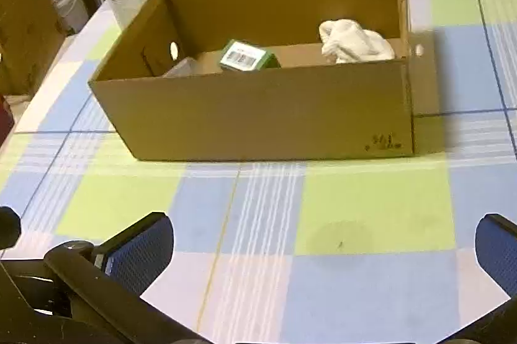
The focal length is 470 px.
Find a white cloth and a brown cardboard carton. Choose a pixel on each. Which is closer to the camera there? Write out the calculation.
White cloth: at (344, 39), depth ≈ 56.7 cm
Brown cardboard carton: at (303, 109), depth ≈ 44.4 cm
Compare the depths: 44.4 < 56.7
Closer: brown cardboard carton
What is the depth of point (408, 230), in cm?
41.6
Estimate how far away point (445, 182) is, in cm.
44.9
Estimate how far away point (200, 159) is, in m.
0.523
